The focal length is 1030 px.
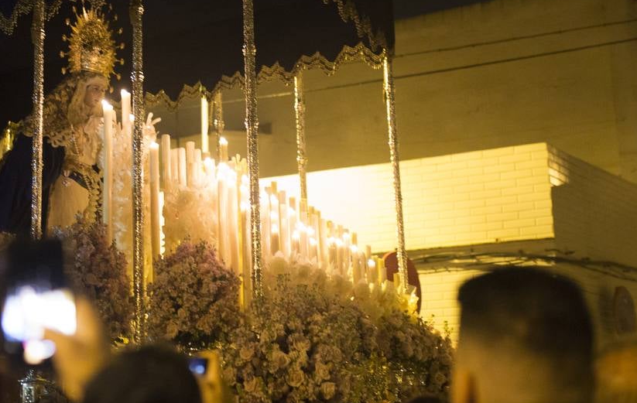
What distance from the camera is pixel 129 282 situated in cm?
647

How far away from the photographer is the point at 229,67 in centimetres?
970

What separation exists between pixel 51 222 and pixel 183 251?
7.59ft

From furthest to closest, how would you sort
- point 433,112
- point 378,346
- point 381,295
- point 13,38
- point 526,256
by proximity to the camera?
1. point 433,112
2. point 526,256
3. point 13,38
4. point 381,295
5. point 378,346

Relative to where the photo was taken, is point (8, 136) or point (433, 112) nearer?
point (8, 136)

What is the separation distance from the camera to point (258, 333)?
5463mm

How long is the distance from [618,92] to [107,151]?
36.7ft

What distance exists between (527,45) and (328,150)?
3.71 metres

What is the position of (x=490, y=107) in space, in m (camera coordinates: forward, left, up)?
(16.98, -2.79, 1.53)

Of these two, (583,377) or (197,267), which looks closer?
(583,377)

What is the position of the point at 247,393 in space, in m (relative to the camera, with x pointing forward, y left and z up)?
(5.29, 0.37, -0.98)

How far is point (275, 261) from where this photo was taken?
6.79 metres

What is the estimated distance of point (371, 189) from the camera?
44.3ft

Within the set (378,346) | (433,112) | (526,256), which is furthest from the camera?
(433,112)

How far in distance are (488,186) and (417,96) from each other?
4889 mm

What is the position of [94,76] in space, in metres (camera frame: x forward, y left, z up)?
(8.48, 1.87, 1.05)

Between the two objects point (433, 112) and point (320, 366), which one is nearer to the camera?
point (320, 366)

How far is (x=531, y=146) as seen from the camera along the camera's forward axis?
12244mm

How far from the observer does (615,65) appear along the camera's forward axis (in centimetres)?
1632

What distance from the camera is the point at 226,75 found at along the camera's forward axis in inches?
383

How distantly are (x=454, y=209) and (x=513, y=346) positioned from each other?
11022 mm

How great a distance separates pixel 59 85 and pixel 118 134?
1.64 metres

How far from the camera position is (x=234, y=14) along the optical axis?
9407mm
